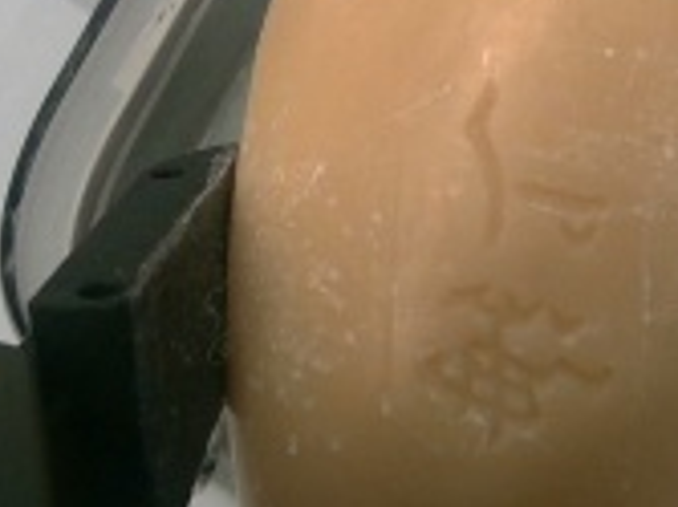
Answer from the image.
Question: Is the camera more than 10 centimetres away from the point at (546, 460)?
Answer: no

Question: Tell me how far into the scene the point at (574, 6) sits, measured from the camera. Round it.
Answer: Roughly 3 inches.

